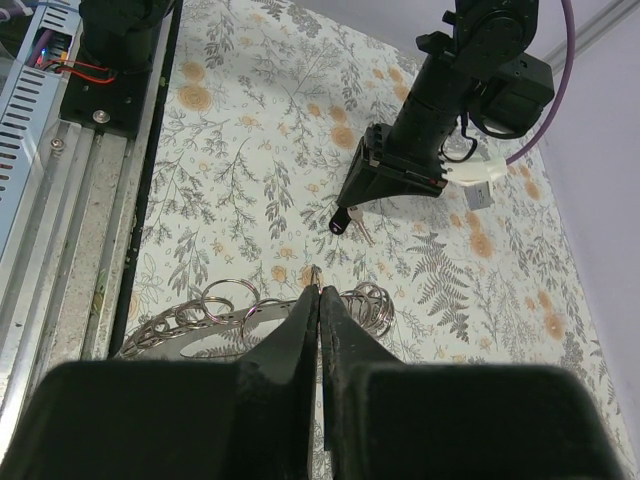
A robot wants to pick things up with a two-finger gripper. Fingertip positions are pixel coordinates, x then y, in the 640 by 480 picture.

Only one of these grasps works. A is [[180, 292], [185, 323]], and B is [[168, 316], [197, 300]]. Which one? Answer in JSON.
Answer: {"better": "A", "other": "too_narrow"}

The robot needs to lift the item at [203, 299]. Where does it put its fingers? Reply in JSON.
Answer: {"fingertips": [[168, 283], [227, 326]]}

